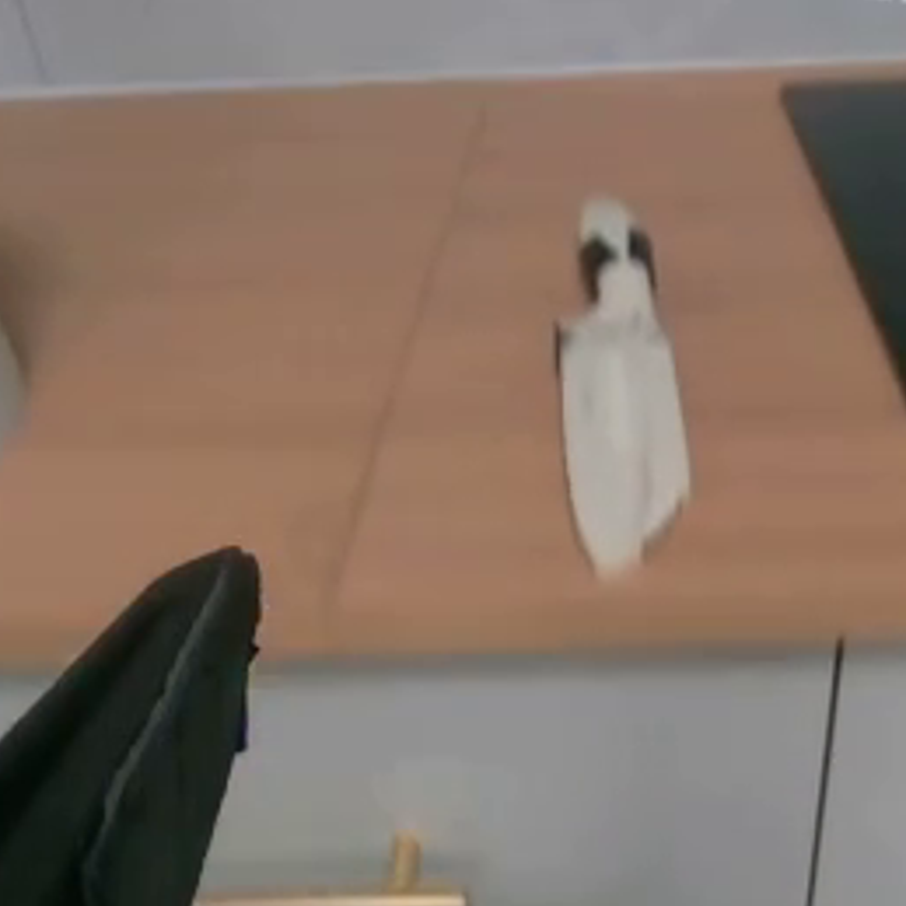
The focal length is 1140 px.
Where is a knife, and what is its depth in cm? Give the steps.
Pixel: (620, 390)
Edges: (562, 392), (676, 378)
Size in the image = sqrt((676 - 562)^2 + (392 - 378)^2) = 115 px
Real size: about 4.1 cm
Distance from the camera = focal length * real size / size in the image = 1140 * 4.1 / 115 = 40.6 cm
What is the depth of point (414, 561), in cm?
34.7
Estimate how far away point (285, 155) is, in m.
0.66
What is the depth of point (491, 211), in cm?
57.7
